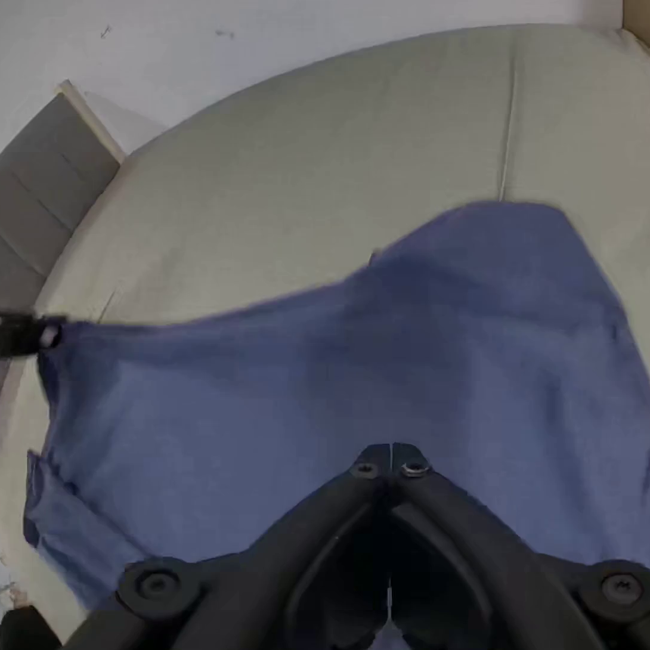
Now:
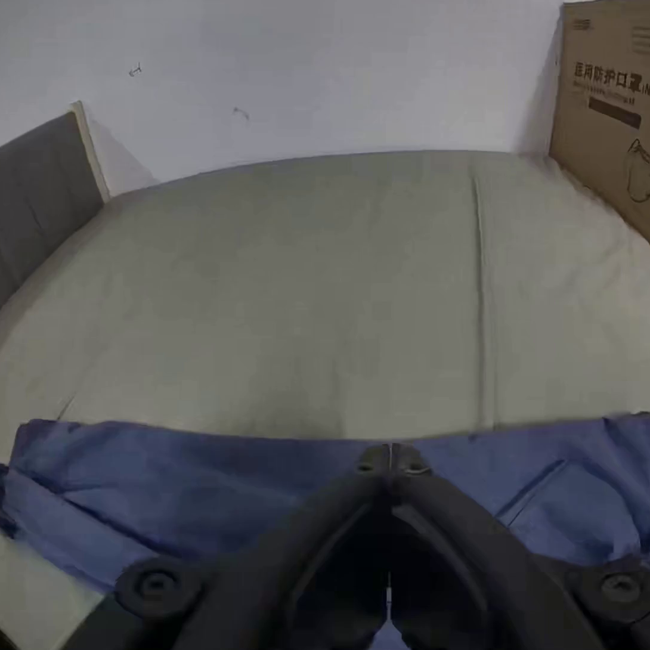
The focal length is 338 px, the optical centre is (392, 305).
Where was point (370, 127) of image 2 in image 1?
[380, 13]
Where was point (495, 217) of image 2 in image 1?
[538, 117]
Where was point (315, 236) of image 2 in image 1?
[284, 178]
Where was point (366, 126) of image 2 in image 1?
[375, 13]
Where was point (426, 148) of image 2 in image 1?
[458, 28]
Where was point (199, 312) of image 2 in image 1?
[154, 306]
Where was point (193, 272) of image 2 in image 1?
[161, 249]
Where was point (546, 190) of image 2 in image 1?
[620, 73]
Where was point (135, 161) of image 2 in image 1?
[138, 115]
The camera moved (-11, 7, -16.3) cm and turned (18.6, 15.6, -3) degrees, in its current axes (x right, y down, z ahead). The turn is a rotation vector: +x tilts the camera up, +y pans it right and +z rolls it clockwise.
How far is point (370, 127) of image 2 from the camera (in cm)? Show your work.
Match in image 1: (380, 13)
Lens distortion: too large to triangulate
Depth ~ 87.2 cm
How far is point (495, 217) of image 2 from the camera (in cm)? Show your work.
Match in image 1: (538, 117)
Lens distortion: too large to triangulate
Depth ~ 57.2 cm
